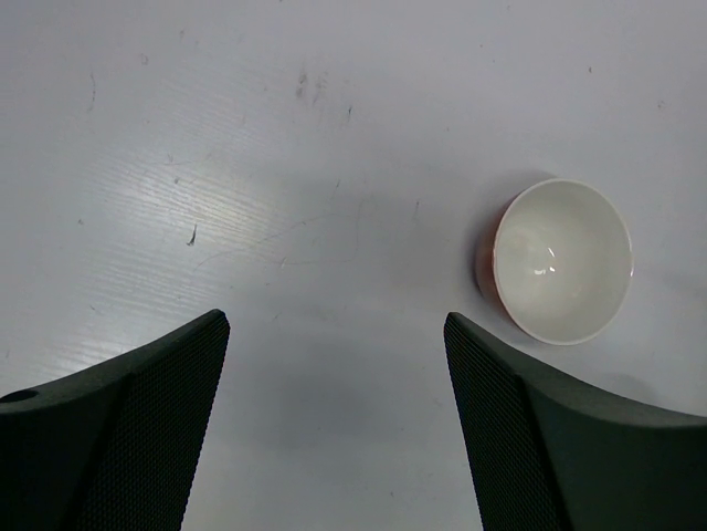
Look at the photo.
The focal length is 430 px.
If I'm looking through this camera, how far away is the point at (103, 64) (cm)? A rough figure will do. About 28 cm.
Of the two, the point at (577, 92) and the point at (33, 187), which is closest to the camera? The point at (33, 187).
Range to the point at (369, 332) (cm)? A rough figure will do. About 33 cm.
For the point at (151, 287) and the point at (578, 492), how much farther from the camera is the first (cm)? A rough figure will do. About 23 cm.
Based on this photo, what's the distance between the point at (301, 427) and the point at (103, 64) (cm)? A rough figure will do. About 28 cm.
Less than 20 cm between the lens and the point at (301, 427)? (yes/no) No.
